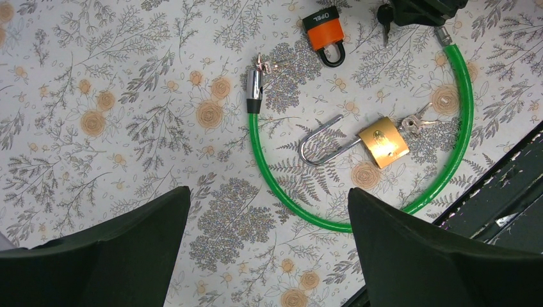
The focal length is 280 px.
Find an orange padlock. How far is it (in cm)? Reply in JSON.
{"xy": [321, 22], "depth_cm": 35.0}
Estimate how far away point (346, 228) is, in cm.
38.3
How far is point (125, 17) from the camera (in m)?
0.39
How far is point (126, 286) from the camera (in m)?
0.09
